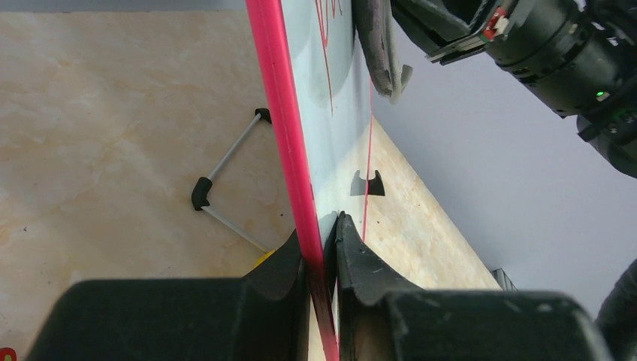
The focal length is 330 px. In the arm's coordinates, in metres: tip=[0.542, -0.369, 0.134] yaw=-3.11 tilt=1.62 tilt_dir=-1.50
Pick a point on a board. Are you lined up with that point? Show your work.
Board: at (315, 74)
Spot straight below the gripper: (323, 222)
Gap right in the image: about -0.052 m
Gap up in the image: about -0.002 m
Image right, in the arm's axes = (cos(yaw), sin(yaw)) = (cos(-3.11), sin(-3.11)) = (-1.000, -0.032)
Image up, in the arm's axes = (-sin(yaw), cos(yaw)) = (0.032, -1.000)
Move = gap right * image right + gap up * image up = -0.052 * (-1.000, -0.032) + (-0.002) * (0.032, -1.000) = (0.052, 0.004) m
New position = tip + move = (0.542, -0.369) + (0.052, 0.004) = (0.594, -0.365) m
Length of the move = sqrt(0.052^2 + 0.004^2) = 0.052 m
Lined up (within 0.02 m)? 0.052 >= 0.02, so no
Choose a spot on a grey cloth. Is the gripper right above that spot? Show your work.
Grey cloth: at (390, 74)
Spot straight below the gripper: (323, 222)
Gap right in the image: about 0.025 m
Gap up in the image: about 0.115 m
Image right, in the arm's axes = (cos(yaw), sin(yaw)) = (cos(-3.11), sin(-3.11)) = (-1.000, -0.032)
Image up, in the arm's axes = (-sin(yaw), cos(yaw)) = (0.032, -1.000)
Move = gap right * image right + gap up * image up = 0.025 * (-1.000, -0.032) + 0.115 * (0.032, -1.000) = (-0.021, -0.116) m
New position = tip + move = (0.542, -0.369) + (-0.021, -0.116) = (0.521, -0.485) m
Length of the move = sqrt((-0.021)^2 + (-0.116)^2) = 0.118 m
Lined up (within 0.02 m)? 0.118 >= 0.02, so no
